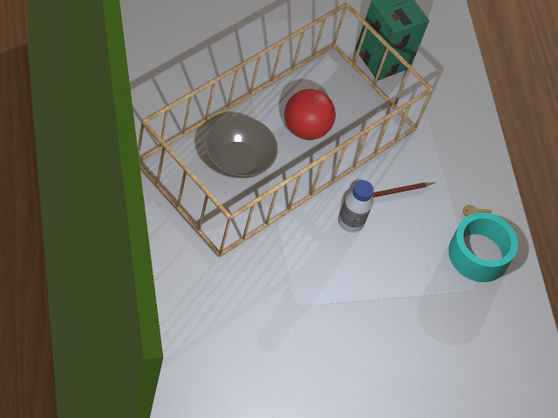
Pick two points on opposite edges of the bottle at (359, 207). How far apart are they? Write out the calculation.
True size ≈ 4.0 cm
Edges: (345, 201), (369, 211)
Apparent size = √((369 - 345)² + (211 - 201)²) = 26 px
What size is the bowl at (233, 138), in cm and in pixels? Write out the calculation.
True size ≈ 10.9 cm
Edges: (216, 121), (264, 170)
Apparent size = √((264 - 216)² + (170 - 121)²) = 69 px
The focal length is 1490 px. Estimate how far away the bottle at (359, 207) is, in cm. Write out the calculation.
Distance = focal length × true size / apparent size = 1490 × 4.0 / 26 = 229.2 cm
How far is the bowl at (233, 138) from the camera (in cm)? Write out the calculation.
Distance = focal length × true size / apparent size = 1490 × 10.9 / 69 = 235.4 cm
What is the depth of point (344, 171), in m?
2.359
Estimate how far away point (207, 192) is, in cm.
216.7
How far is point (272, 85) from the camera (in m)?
2.437
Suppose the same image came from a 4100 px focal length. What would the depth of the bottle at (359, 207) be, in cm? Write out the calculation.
Distance = focal length × true size / apparent size = 4100 × 4.0 / 26 = 630.8 cm
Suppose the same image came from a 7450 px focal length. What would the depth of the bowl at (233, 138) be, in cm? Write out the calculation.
Distance = focal length × true size / apparent size = 7450 × 10.9 / 69 = 1176.9 cm
